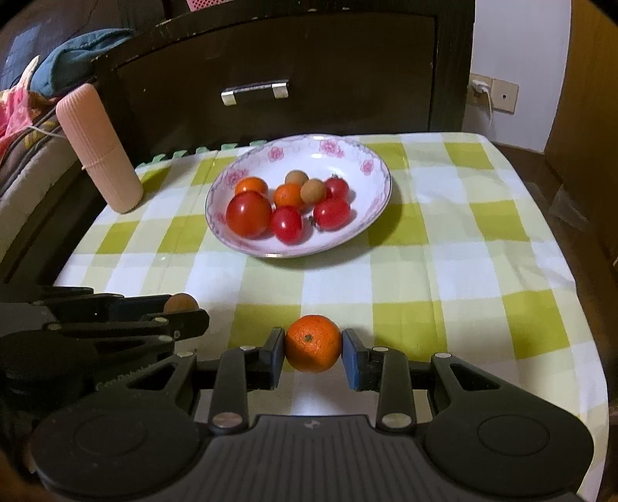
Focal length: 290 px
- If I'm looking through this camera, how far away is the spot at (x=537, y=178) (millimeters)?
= 666
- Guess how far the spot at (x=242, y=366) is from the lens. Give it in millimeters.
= 83
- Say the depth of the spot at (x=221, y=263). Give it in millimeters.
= 258
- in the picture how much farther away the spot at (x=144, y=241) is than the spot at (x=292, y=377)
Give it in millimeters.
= 100
